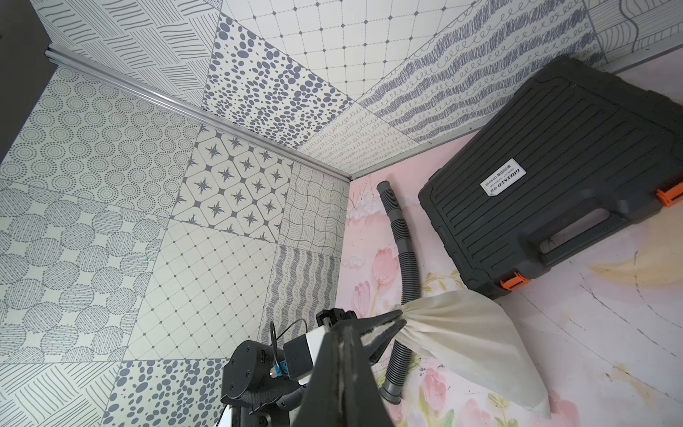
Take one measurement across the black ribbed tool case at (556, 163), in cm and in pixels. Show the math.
Actual size ~ 28.5 cm
Opposite edges: (517, 91), (598, 240)
Apparent size = sqrt((598 - 517)**2 + (240 - 91)**2) = 170 px
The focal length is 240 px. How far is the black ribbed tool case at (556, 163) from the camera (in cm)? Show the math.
Distance from the camera = focal length * actual size / apparent size = 240 * 28.5 / 170 = 40.2 cm
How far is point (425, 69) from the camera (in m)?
0.511
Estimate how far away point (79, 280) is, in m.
0.587
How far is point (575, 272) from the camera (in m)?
0.399
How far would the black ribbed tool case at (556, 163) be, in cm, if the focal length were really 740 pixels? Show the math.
Distance from the camera = focal length * actual size / apparent size = 740 * 28.5 / 170 = 124.1 cm
